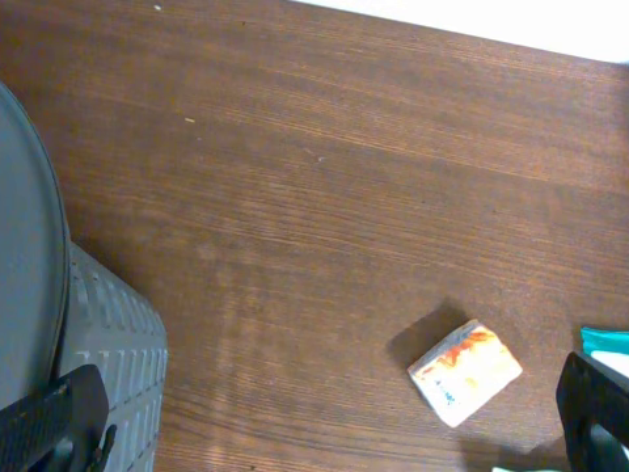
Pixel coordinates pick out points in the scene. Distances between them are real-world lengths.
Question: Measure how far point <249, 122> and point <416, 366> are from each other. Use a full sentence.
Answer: The 3D distance between point <249, 122> and point <416, 366> comes to 26.3 centimeters.

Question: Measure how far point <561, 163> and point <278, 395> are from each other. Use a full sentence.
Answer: The 3D distance between point <561, 163> and point <278, 395> comes to 34.4 centimeters.

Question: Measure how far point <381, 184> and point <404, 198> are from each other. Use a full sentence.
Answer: The 3D distance between point <381, 184> and point <404, 198> comes to 2.4 centimeters.

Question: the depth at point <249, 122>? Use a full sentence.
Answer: From the lens, point <249, 122> is about 40.2 centimeters away.

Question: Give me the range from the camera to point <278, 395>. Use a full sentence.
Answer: The picture puts point <278, 395> at a depth of 34.6 centimeters.

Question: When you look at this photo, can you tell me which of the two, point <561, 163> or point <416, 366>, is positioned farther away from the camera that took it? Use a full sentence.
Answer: Between point <561, 163> and point <416, 366>, the more distant from the lens is point <561, 163>.

